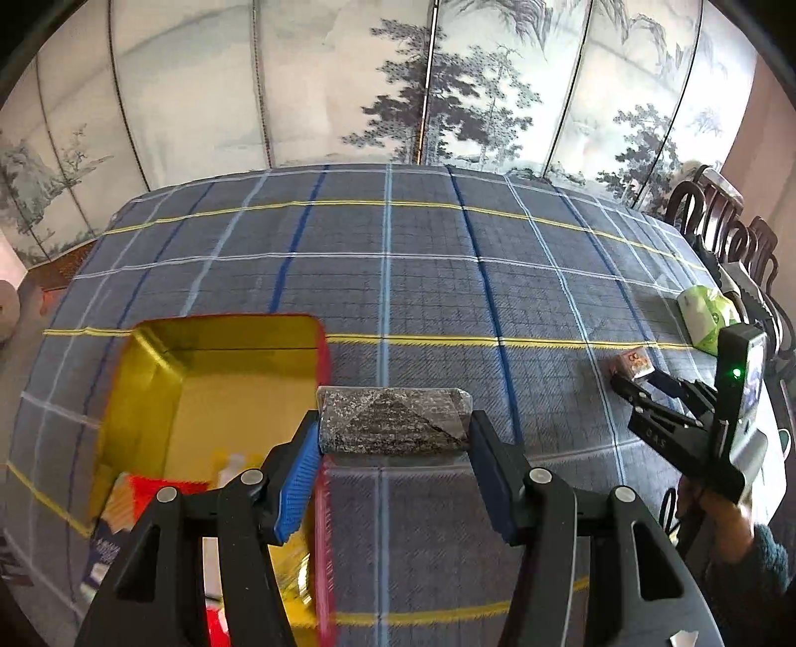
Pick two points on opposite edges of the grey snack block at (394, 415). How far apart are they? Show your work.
True span ≈ 2.7 cm
Edge pixels: (394, 456), (395, 387)
Apparent span = sqrt((395 - 394)^2 + (456 - 387)^2) = 69 px
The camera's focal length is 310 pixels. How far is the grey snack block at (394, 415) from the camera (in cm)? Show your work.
Depth = focal length * true span / apparent span = 310 * 2.7 / 69 = 12.1 cm
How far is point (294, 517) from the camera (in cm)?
7.1
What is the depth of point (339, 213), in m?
0.363
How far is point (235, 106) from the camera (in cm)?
63.7
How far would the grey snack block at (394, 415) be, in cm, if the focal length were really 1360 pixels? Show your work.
Depth = focal length * true span / apparent span = 1360 * 2.7 / 69 = 53.2 cm
